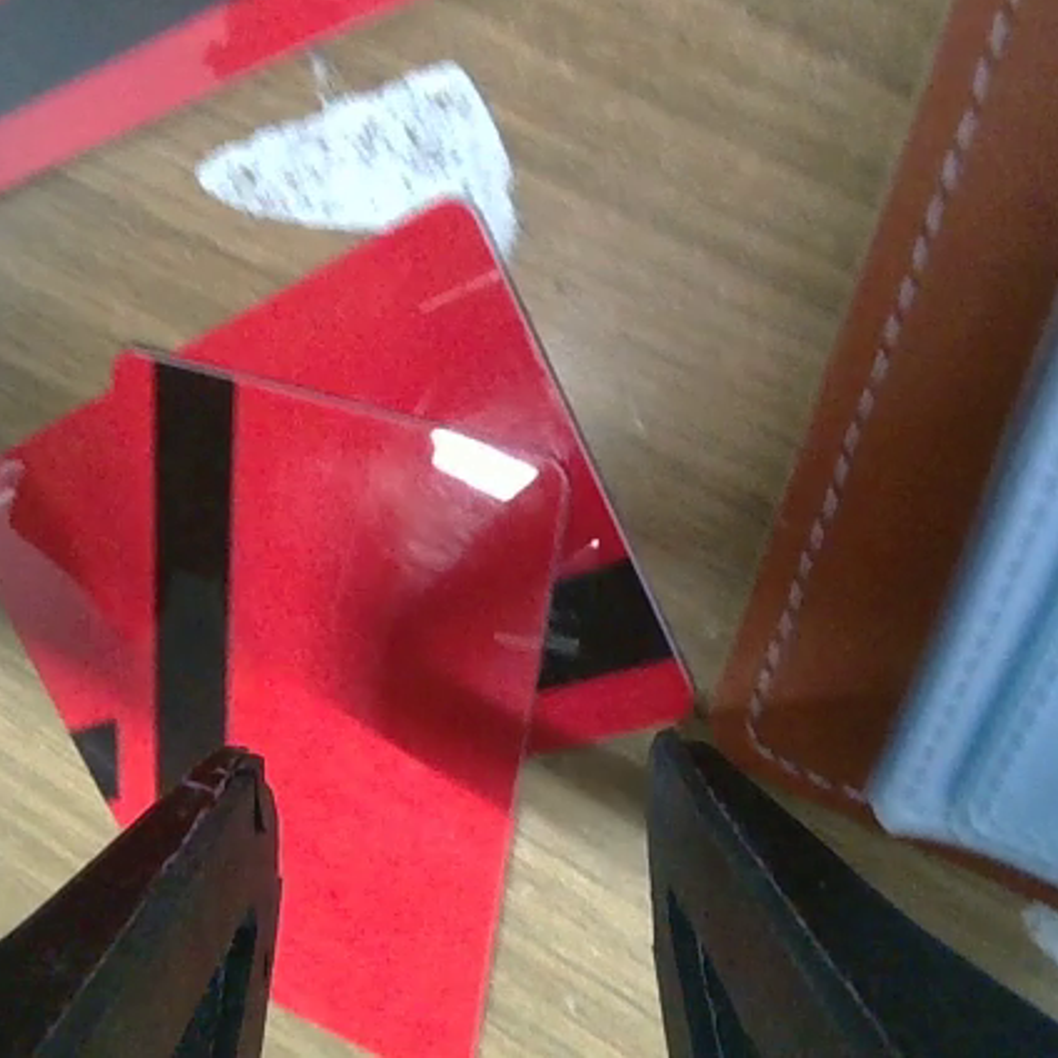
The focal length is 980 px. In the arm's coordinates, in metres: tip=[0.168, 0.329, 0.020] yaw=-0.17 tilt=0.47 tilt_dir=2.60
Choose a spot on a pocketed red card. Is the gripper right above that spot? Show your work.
Pocketed red card: at (46, 3)
Going straight down, the gripper lands at: (499, 751)
Error right in the image ≈ -0.050 m
Error up in the image ≈ 0.076 m
Image right, in the arm's axes = (cos(yaw), sin(yaw)) = (cos(-0.17), sin(-0.17)) = (0.986, -0.169)
Image up, in the arm's axes = (-sin(yaw), cos(yaw)) = (0.169, 0.986)
Move = error right × image right + error up × image up = -0.050 × (0.986, -0.169) + 0.076 × (0.169, 0.986) = (-0.036, 0.083) m
Target = tip + move = (0.168, 0.329) + (-0.036, 0.083) = (0.132, 0.412) m
Distance to move = √((-0.036)² + 0.083²) = 0.090 m
Lined up (within 0.02 m)? 0.090 ≥ 0.02, so no
